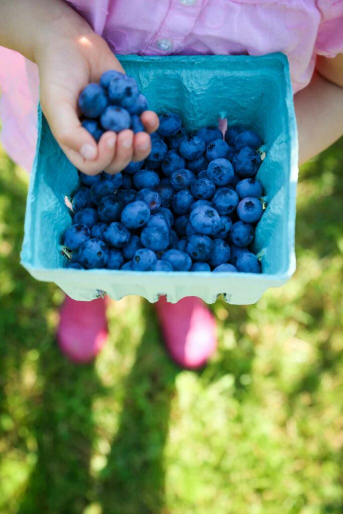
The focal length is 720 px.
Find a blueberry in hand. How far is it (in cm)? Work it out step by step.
Location: (92, 100)
Opposite edges: (89, 117), (95, 83)
Size in pixels = sqrt((95 - 89)**2 + (117 - 83)**2) = 35 px
Actual size ~ 1.7 cm
Depth = focal length * actual size / size in pixels = 720 * 1.7 / 35 = 35.0 cm
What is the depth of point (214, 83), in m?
0.405
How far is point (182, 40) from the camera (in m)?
0.394
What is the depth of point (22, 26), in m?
0.386
